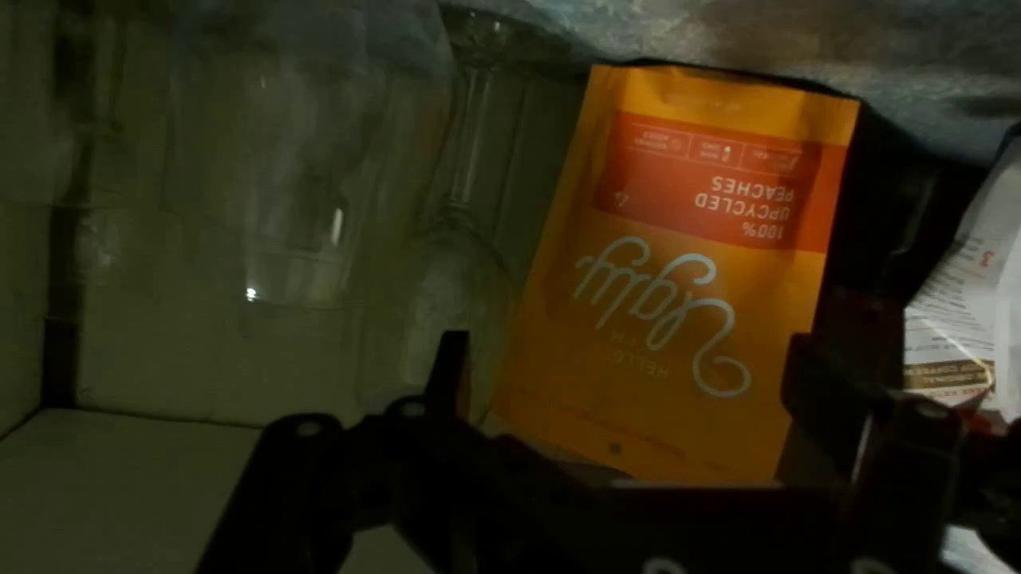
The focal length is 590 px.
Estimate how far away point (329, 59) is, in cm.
18.3
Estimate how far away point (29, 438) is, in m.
0.334
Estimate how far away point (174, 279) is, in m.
0.355
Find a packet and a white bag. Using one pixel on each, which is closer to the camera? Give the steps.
Packet: at (669, 319), depth ≈ 25.9 cm
White bag: at (958, 319), depth ≈ 20.8 cm
Comparison: 20.8 < 25.9
Closer to the camera: white bag
